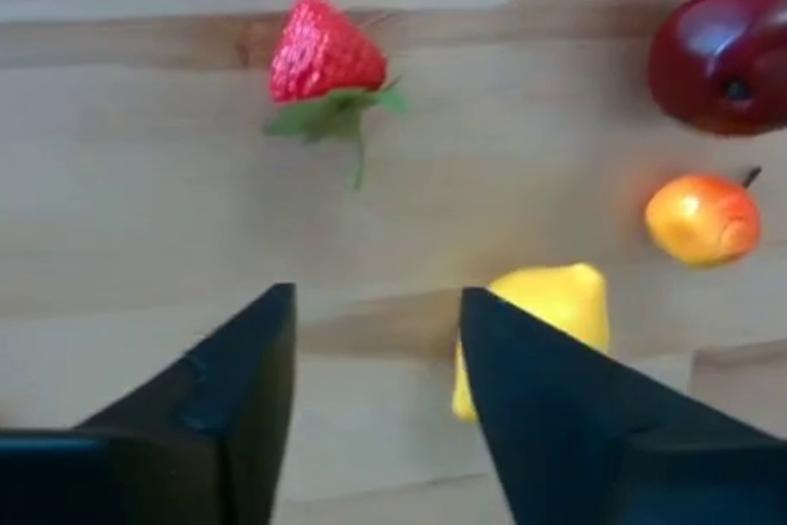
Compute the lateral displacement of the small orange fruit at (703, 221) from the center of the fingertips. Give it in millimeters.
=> Roughly 111 millimeters right.
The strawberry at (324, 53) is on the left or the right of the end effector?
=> That's left.
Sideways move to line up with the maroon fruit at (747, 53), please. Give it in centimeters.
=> Estimate: 10.2 centimeters right.
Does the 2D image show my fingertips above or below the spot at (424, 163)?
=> The fingertips appear below the spot at (424, 163) in the 2D image.
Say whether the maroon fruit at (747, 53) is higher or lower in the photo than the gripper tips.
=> In the photo, the maroon fruit at (747, 53) appears higher than the gripper tips.
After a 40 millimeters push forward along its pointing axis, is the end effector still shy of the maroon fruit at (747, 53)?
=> Yes.
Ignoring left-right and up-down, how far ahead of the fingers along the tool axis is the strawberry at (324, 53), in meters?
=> 0.053 meters from the fingertips.
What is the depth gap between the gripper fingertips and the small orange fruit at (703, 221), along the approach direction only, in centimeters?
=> 7.4 centimeters or so.
